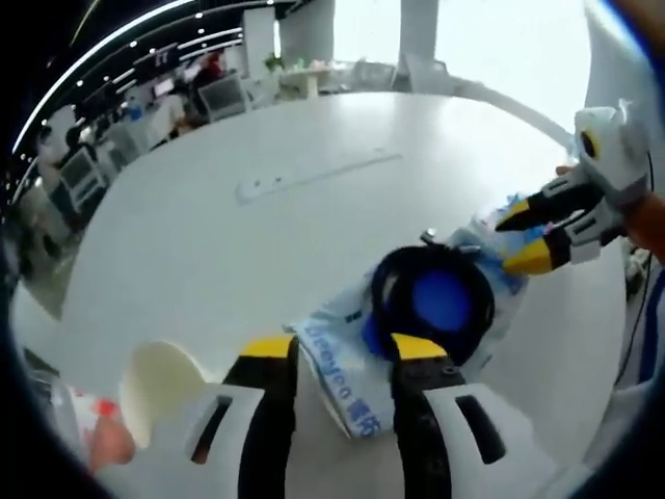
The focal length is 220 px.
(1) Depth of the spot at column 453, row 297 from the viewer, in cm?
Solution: 17.2 centimeters
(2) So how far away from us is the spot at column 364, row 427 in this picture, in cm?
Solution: 10.5 centimeters
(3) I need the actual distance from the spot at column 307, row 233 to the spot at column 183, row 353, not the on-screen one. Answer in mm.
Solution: 182 millimeters
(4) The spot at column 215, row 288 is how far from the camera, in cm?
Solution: 19.2 centimeters
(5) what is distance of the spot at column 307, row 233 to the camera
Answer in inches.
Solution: 9.5 inches
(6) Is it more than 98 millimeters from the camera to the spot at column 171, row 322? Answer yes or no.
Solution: Yes
